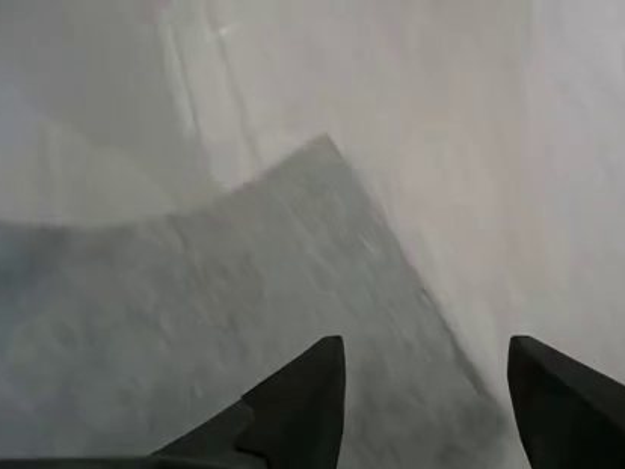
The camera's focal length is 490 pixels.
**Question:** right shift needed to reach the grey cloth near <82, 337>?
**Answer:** no

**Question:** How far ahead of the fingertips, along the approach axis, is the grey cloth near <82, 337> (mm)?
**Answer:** 43 mm

